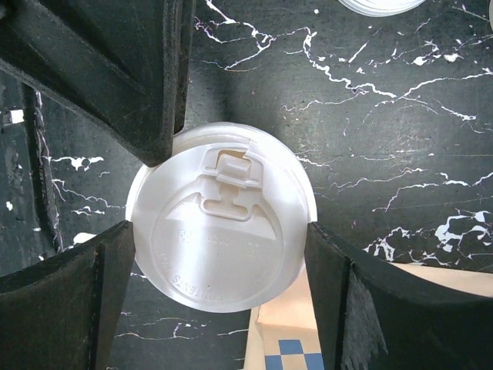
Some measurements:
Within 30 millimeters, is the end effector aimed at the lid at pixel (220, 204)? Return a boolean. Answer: True
